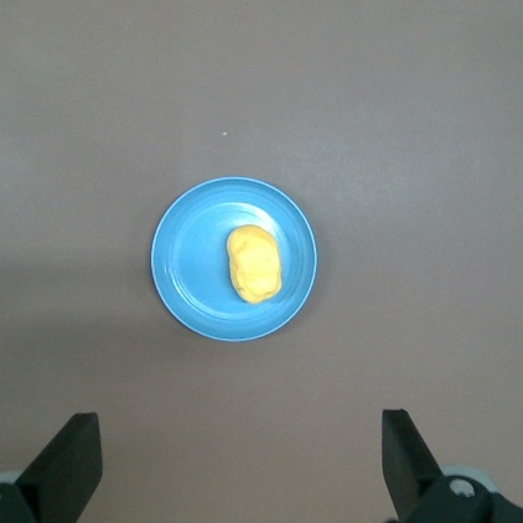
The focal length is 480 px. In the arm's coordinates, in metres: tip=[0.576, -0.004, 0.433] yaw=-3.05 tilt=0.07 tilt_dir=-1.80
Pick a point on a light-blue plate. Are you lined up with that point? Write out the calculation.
Light-blue plate: pixel (197, 291)
Going straight down, the gripper lands at: (253, 279)
Offset right in the picture: about -0.070 m
Offset up in the picture: about -0.019 m
Picture right, in the arm's axes = (cos(yaw), sin(yaw)) = (cos(-3.05), sin(-3.05)) = (-0.996, -0.091)
Picture up, in the arm's axes = (-sin(yaw), cos(yaw)) = (0.091, -0.996)
Move = offset right * picture right + offset up * picture up = -0.070 * (-0.996, -0.091) + (-0.019) * (0.091, -0.996) = (0.068, 0.025) m
Goal = tip + move = (0.576, -0.004) + (0.068, 0.025) = (0.644, 0.021) m
Length of the move = sqrt(0.068^2 + 0.025^2) = 0.072 m
Lined up (within 0.02 m)? 0.072 >= 0.02, so no
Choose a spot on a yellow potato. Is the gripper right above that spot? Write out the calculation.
Yellow potato: pixel (254, 260)
Going straight down, the gripper lands at: (253, 279)
Offset right in the picture: about 0.001 m
Offset up in the picture: about 0.022 m
Picture right, in the arm's axes = (cos(yaw), sin(yaw)) = (cos(-3.05), sin(-3.05)) = (-0.996, -0.091)
Picture up, in the arm's axes = (-sin(yaw), cos(yaw)) = (0.091, -0.996)
Move = offset right * picture right + offset up * picture up = 0.001 * (-0.996, -0.091) + 0.022 * (0.091, -0.996) = (0.001, -0.022) m
Goal = tip + move = (0.576, -0.004) + (0.001, -0.022) = (0.577, -0.026) m
Length of the move = sqrt(0.001^2 + (-0.022)^2) = 0.022 m
Lined up (within 0.02 m)? 0.022 >= 0.02, so no
